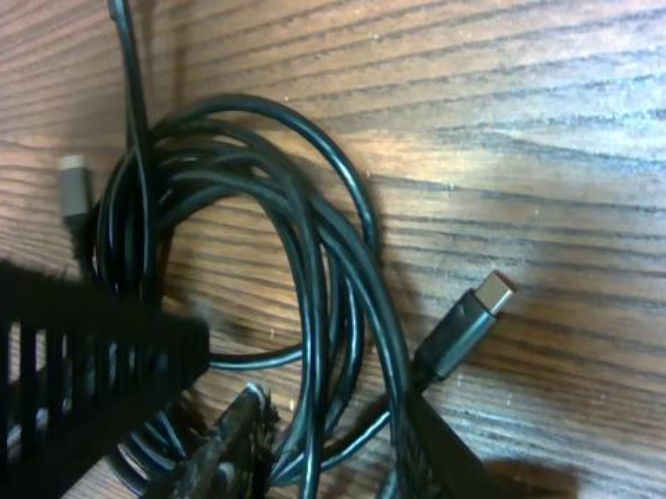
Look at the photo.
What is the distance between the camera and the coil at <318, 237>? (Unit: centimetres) 12.0 centimetres.
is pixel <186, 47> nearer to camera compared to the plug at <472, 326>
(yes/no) No.
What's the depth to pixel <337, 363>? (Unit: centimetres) 12.9 centimetres.
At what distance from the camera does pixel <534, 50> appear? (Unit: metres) 0.108 metres.
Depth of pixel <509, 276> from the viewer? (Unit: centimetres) 11.2 centimetres.
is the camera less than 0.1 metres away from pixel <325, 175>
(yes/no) No.
